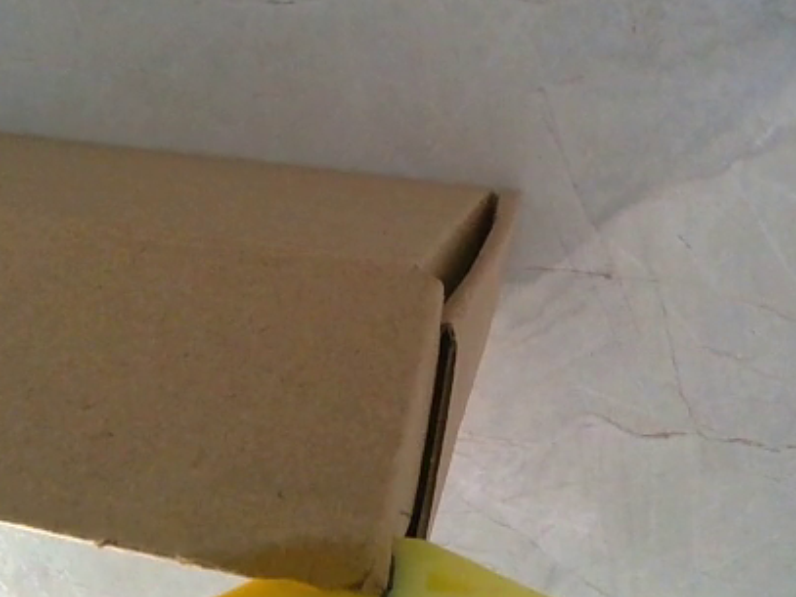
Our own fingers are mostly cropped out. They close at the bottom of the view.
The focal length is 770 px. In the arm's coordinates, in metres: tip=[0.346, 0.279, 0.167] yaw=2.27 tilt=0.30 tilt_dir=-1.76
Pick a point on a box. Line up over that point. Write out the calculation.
Box: at (85, 329)
Where the gripper would land: (471, 294)
Offset right in the picture ≈ -0.047 m
Offset up in the picture ≈ 0.025 m, ignoring height (the point only appears below the landing spot because of the viewpoint)
Picture right, in the arm's axes = (cos(yaw), sin(yaw)) = (cos(2.27), sin(2.27)) = (-0.644, 0.765)
Picture up, in the arm's axes = (-sin(yaw), cos(yaw)) = (-0.765, -0.644)
Move = offset right × picture right + offset up × picture up = -0.047 × (-0.644, 0.765) + 0.025 × (-0.765, -0.644) = (0.011, -0.052) m
New position = tip + move = (0.346, 0.279) + (0.011, -0.052) = (0.357, 0.227) m
Distance to move = √(0.011² + (-0.052)²) = 0.053 m
Already lined up (within 0.02 m)? 0.053 ≥ 0.02, so no
